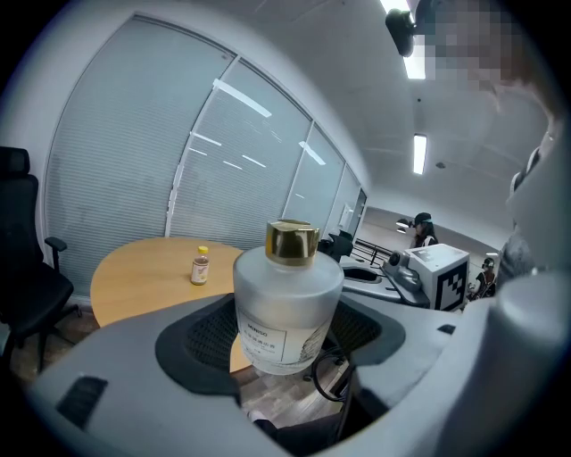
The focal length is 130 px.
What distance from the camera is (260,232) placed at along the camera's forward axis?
1.432 metres

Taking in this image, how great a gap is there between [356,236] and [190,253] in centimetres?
417.0

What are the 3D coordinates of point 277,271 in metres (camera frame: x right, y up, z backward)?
(-0.004, -0.021, -0.065)

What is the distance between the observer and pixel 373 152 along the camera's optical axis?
2.876 meters

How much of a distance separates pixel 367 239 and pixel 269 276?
18.577 ft

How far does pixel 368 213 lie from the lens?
4135 millimetres

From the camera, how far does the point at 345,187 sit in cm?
244.7

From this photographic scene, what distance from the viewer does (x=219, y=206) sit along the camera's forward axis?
106.3 cm

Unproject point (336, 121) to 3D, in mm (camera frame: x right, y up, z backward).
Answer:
(805, 1692, -1718)

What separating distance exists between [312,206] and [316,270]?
6.236 ft

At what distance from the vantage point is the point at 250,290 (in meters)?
0.061

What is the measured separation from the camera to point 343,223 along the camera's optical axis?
280.6cm

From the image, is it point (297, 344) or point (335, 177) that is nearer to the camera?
point (297, 344)

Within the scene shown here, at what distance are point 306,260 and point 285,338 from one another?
0.045 meters

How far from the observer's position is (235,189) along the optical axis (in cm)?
110.9

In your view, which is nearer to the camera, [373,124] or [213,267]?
[213,267]

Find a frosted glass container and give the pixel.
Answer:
(288, 303)

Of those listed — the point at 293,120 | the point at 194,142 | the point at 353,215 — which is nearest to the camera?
the point at 194,142
